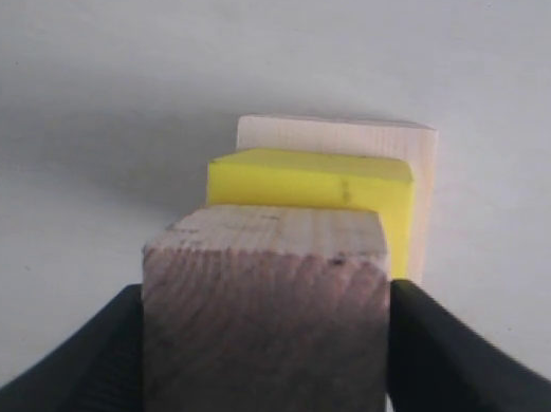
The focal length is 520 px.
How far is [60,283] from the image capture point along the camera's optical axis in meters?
0.343

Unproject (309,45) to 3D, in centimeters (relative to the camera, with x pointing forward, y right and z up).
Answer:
(27.9, 1.8, 8.7)

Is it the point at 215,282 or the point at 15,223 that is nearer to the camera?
the point at 215,282

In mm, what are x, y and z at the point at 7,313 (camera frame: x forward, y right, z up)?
(357, -181, -72)

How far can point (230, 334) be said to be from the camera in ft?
0.348

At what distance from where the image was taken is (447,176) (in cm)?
27.6

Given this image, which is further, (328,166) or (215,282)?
(328,166)

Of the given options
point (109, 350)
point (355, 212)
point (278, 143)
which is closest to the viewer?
point (109, 350)

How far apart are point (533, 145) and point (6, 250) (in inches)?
12.77

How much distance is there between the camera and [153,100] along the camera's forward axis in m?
0.305

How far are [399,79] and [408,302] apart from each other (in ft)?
0.627

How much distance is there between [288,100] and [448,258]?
12.1 centimetres

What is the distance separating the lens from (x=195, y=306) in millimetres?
106

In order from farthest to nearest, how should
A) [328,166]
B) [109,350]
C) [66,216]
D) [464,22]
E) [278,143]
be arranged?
[66,216]
[464,22]
[278,143]
[328,166]
[109,350]

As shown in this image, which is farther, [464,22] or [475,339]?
[464,22]

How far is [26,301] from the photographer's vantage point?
0.351m

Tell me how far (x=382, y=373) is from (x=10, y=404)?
65mm

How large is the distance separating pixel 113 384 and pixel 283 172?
3.10 inches

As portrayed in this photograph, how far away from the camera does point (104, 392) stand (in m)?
0.088

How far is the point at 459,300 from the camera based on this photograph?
0.287m

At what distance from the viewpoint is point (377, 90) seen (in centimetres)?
27.6

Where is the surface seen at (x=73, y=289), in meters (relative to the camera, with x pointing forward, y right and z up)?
(0.342, -0.132, -0.055)

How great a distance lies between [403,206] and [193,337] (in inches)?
2.83
